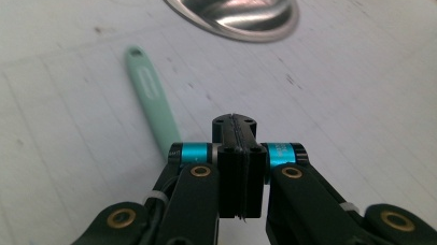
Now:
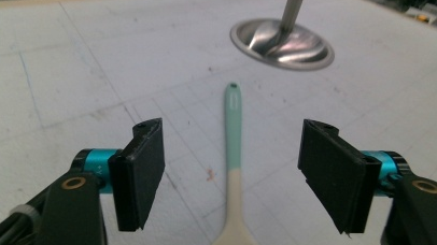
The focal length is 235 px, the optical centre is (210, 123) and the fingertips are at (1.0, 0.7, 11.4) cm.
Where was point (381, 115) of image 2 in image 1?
[339, 125]
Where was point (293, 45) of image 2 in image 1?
[244, 1]
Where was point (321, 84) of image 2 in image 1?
[270, 68]
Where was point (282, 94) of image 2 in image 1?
[208, 84]
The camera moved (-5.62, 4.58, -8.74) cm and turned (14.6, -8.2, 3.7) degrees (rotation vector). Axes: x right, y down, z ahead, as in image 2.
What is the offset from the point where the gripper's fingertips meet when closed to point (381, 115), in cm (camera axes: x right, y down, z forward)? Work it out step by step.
Same point in image 1: (339, 125)
Lens distortion: small
With the camera's turn undone = (339, 125) rotated by (-14.6, 8.2, -3.7) degrees = (394, 179)
Shift in y = 179 - 115 = 64 px
Pixels from centre = 179 - 123 = 56 px
Depth = (focal length × move down - pixels from centre × move ahead) / shift = (235 × 4.58 - 56 × (-8.74)) / 64 = (1076.3 - (-489.44)) / 64 = 1565.74 / 64 = 24.5 cm
Right of the camera ≈ 18.1 cm
Down from the camera ≈ -0.9 cm
From the fingertips = (right, down, depth) - fingertips = (18.1, -0.9, 24.5) - (1.0, 0.7, 11.4) = (17.1, -1.6, 13.1) cm
If I closed now, would that point be between the fingertips? no
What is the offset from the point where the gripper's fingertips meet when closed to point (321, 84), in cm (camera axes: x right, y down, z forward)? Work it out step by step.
Same point in image 1: (270, 68)
Lens distortion: small
With the camera's turn undone = (270, 68) rotated by (-14.6, 8.2, -3.7) degrees = (303, 123)
Shift in y = 123 - 84 = 39 px
Pixels from centre = 123 - 123 = 0 px
Depth = (focal length × move down - pixels from centre × move ahead) / shift = (235 × 4.58 - 0 × (-8.74)) / 39 = (1076.3 - 0) / 39 = 1076.3 / 39 = 27.6 cm
Right of the camera ≈ 13.2 cm
Down from the camera ≈ -4.7 cm
From the fingertips = (right, down, depth) - fingertips = (13.2, -4.7, 27.6) - (1.0, 0.7, 11.4) = (12.2, -5.4, 16.2) cm
If I closed now, would that point be between the fingertips? no
